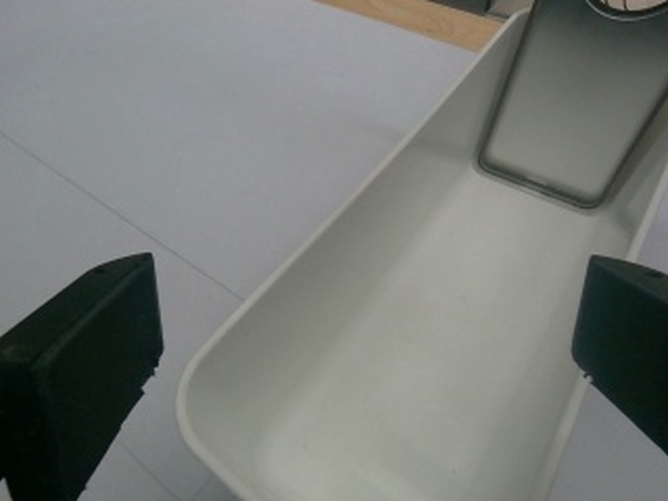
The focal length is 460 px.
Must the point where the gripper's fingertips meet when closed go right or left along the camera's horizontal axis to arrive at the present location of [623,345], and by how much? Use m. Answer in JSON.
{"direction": "right", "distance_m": 0.047}

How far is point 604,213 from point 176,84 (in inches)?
13.31

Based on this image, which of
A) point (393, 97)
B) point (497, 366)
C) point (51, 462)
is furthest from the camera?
point (393, 97)

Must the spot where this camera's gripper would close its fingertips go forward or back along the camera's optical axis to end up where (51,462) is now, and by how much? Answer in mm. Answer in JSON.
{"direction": "back", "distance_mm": 52}

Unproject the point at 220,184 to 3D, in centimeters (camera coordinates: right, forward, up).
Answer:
(-7.9, 31.2, 4.5)

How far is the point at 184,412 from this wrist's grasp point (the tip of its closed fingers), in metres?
0.06

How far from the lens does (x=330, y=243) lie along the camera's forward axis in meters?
0.17

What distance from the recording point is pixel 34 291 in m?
0.26

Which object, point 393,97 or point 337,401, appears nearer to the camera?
point 337,401

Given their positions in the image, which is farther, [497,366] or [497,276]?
[497,276]

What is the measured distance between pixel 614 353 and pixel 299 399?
0.517 feet

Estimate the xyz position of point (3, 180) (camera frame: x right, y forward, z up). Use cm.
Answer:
(-23.8, 31.9, 5.0)

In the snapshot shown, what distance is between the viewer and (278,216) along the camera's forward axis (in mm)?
295

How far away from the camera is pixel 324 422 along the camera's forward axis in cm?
21.4

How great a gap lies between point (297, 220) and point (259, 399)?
131 mm

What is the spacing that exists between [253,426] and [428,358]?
93mm

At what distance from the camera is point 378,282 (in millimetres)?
251

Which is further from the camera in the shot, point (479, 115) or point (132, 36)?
point (132, 36)

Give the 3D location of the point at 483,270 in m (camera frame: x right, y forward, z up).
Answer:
(0.085, 0.262, -0.011)

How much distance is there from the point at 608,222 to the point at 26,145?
0.41m

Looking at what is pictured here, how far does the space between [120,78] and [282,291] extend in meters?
0.33

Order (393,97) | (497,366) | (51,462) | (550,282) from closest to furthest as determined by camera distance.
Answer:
(51,462) < (497,366) < (550,282) < (393,97)

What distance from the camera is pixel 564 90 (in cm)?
25.8

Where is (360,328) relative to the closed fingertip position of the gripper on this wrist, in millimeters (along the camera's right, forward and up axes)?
(7, 128, -35)

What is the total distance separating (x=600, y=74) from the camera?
0.25 meters

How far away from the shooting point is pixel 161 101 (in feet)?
1.21

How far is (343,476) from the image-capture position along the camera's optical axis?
202mm
